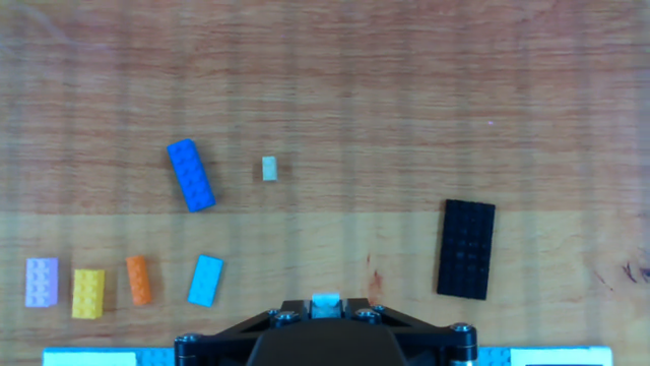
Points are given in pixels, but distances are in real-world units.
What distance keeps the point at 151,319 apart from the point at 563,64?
0.333 m

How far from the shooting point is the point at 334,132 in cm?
32.0

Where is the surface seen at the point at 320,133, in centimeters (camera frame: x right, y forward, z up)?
(-0.6, 32.0, 3.9)

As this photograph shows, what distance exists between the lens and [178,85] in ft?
1.074

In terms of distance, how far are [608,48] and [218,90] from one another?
0.888 feet

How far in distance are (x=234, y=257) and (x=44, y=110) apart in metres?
0.174

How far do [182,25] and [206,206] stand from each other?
13.2 cm

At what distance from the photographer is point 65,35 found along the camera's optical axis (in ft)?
1.094

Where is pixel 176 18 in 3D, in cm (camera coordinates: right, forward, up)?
(-10.9, 33.0, 12.2)

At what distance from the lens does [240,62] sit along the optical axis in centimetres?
32.6

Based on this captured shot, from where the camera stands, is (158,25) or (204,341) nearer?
(204,341)

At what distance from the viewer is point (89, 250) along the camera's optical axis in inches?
12.75

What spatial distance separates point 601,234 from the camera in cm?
30.8

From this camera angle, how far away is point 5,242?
32.7 centimetres

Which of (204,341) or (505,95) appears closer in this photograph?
(204,341)

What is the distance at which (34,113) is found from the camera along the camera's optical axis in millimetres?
331

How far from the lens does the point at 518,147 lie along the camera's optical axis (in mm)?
313

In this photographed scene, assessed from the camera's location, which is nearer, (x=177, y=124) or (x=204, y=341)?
(x=204, y=341)

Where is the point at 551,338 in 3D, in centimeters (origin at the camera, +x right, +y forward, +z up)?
(14.8, 30.7, -9.9)

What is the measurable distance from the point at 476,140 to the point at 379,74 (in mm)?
81

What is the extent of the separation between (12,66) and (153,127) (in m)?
0.116
